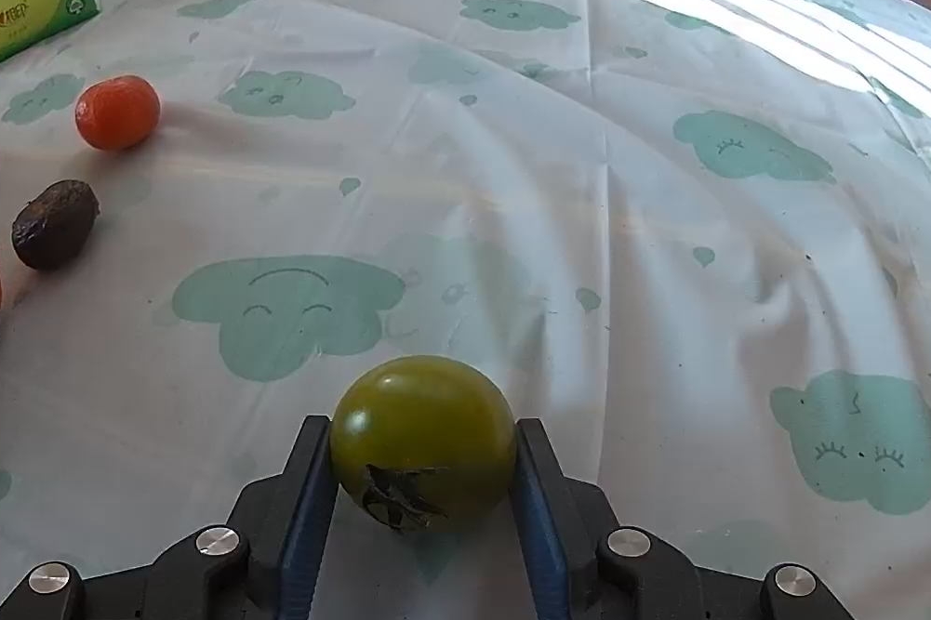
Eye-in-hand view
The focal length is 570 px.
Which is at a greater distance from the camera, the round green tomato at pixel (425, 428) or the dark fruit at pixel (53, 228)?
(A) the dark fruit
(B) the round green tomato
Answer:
A
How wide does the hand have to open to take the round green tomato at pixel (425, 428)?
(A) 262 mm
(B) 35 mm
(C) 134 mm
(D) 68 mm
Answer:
B
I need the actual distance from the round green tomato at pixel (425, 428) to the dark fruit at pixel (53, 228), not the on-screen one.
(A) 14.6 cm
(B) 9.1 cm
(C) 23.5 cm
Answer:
A
